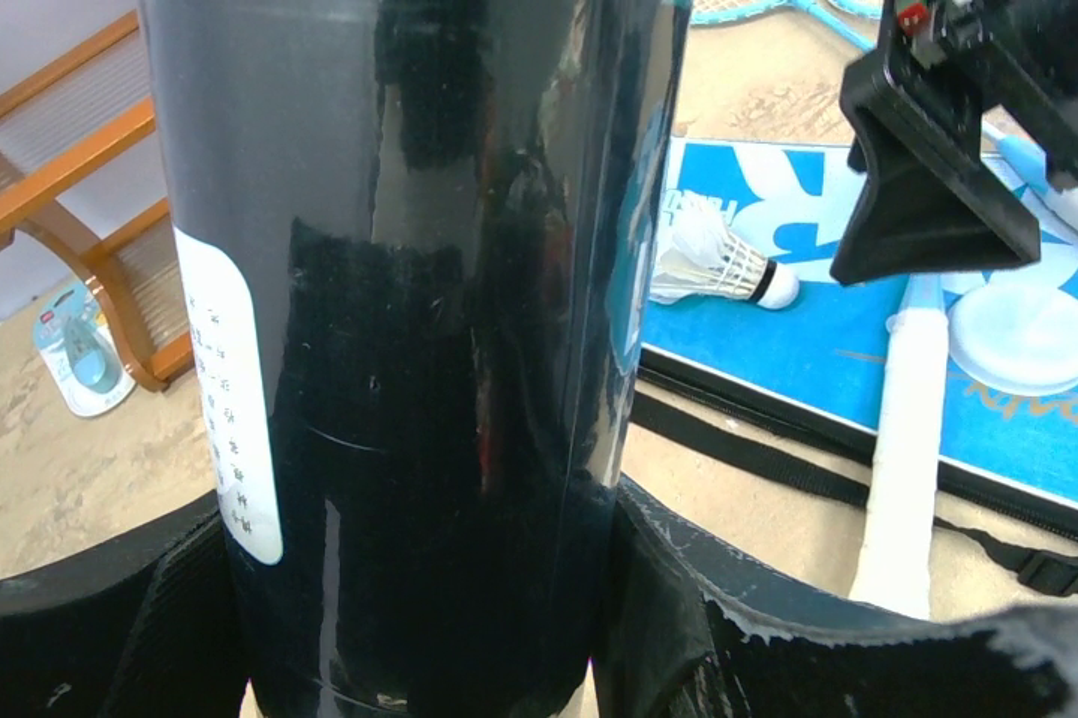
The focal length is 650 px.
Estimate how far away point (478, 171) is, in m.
0.063
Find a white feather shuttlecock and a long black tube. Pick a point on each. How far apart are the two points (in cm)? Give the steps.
White feather shuttlecock: pixel (707, 261), depth: about 36.6 cm
Long black tube: pixel (416, 141), depth: about 6.1 cm
Offset in the image plane: about 14.2 cm
Depth offset = 36.6 - 6.1 = 30.5 cm
Total distance = sqrt(offset in the image plane^2 + depth offset^2) = sqrt(14.2^2 + 30.5^2) = 33.6 cm
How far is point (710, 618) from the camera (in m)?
0.080
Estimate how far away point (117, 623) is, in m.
0.078
